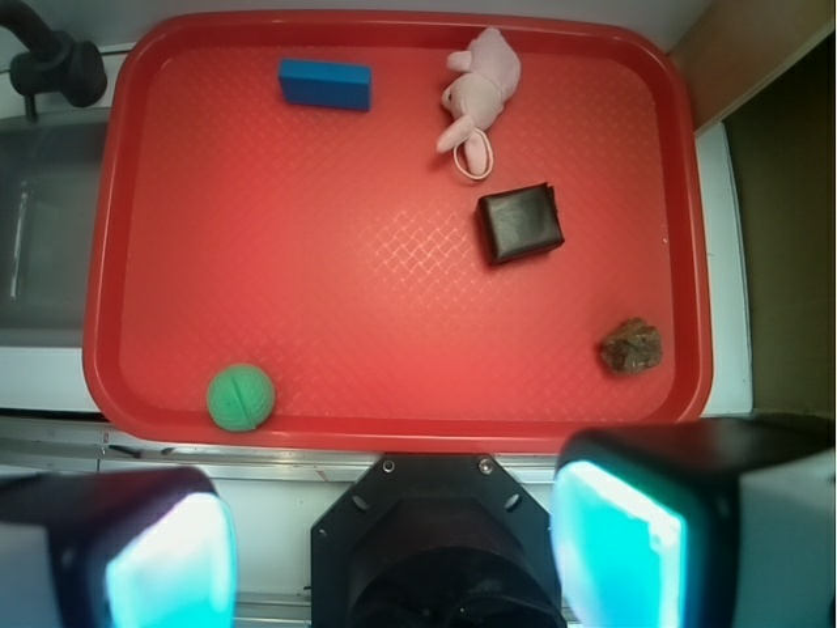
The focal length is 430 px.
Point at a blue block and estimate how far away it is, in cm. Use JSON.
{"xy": [326, 83], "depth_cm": 27.8}
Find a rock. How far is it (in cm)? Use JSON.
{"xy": [631, 346], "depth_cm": 26.8}
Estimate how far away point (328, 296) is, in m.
0.29
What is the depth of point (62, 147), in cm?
29.9
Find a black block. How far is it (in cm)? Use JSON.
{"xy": [522, 223], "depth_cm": 27.5}
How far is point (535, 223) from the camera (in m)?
0.28
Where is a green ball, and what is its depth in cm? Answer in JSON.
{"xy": [241, 394], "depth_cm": 24.9}
